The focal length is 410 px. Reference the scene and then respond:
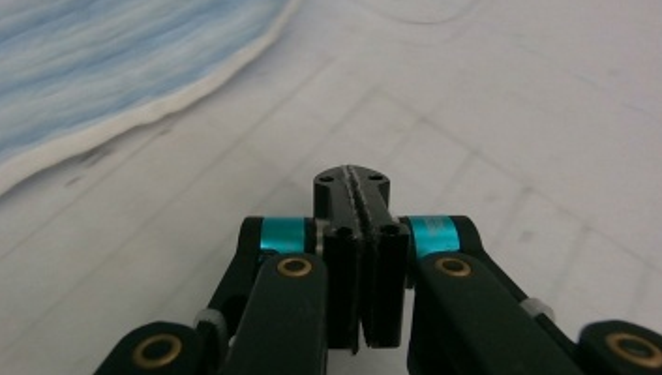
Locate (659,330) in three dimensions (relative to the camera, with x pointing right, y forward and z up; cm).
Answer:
(8.8, 11.5, -3.9)

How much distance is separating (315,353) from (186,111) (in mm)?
99

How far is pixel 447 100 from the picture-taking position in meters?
0.144

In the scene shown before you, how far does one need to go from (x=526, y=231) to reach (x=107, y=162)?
0.407ft

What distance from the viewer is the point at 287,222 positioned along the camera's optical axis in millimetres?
82

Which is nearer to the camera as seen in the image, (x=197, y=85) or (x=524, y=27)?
(x=197, y=85)

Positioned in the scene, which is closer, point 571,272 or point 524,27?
point 571,272

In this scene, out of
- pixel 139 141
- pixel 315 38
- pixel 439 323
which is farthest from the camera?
pixel 315 38

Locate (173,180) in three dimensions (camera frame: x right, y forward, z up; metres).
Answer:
(-0.045, 0.114, 0.002)

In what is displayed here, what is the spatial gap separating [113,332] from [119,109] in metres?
0.068

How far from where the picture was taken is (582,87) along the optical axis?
0.515ft

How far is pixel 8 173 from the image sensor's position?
0.355 ft

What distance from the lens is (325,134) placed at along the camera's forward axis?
5.11 inches

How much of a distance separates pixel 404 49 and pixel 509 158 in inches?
2.15

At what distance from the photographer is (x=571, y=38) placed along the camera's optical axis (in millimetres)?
170

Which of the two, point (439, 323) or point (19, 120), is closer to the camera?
point (439, 323)

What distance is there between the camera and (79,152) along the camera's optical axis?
11.4 cm

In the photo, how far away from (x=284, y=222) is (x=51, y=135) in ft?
0.274

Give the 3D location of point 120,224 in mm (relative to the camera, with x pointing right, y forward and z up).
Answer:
(-57, 106, -10)

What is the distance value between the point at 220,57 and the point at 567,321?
13.2 cm

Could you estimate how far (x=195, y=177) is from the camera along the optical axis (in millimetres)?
116

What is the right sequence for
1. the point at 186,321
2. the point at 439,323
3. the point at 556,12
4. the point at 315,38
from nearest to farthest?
the point at 439,323 → the point at 186,321 → the point at 315,38 → the point at 556,12

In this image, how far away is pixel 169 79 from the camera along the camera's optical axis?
131mm
